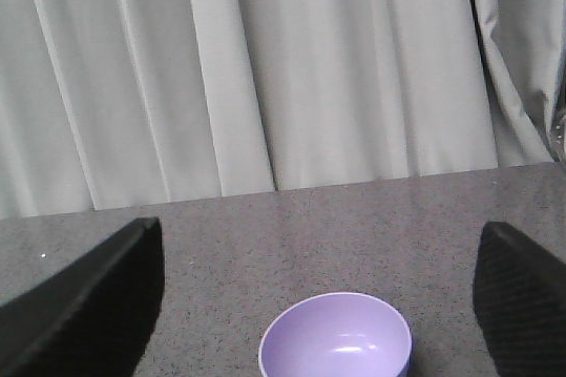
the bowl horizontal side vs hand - Right.
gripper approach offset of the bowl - 29.7 cm.
